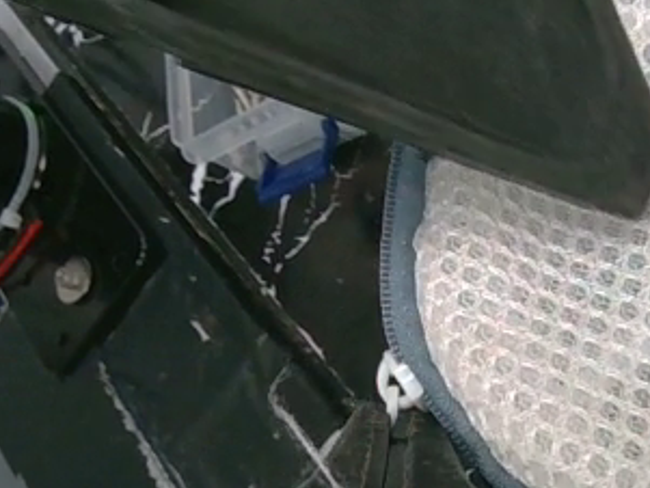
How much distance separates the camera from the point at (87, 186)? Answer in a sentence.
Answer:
I'd estimate 40.3 centimetres.
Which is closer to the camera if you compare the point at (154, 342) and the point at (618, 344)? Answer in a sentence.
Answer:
It's the point at (618, 344).
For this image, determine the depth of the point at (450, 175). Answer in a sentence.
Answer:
It's about 15.2 centimetres away.
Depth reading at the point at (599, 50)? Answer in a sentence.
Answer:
The depth is 12.3 centimetres.
